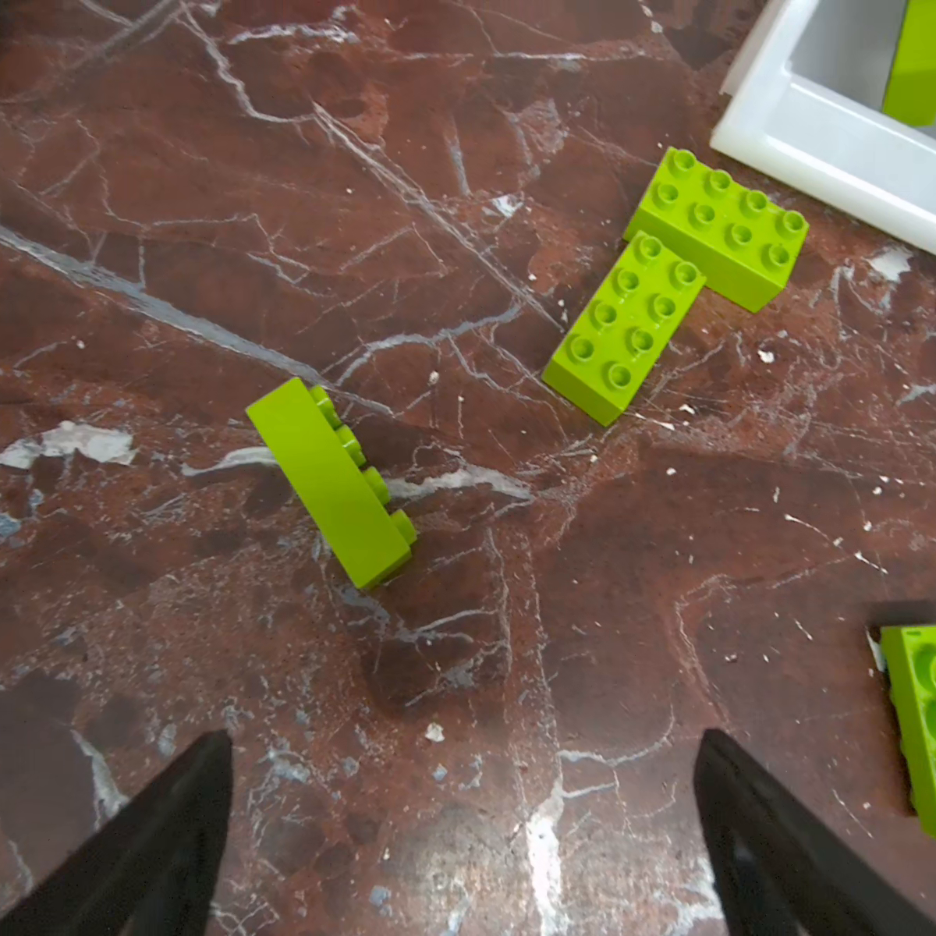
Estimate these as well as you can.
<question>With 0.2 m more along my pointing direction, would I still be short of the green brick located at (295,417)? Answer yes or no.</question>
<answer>No.</answer>
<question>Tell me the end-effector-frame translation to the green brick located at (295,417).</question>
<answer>Left 0.050 m; up 0.026 m; forward 0.094 m.</answer>
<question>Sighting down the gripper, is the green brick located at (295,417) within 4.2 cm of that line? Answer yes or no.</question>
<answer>No.</answer>
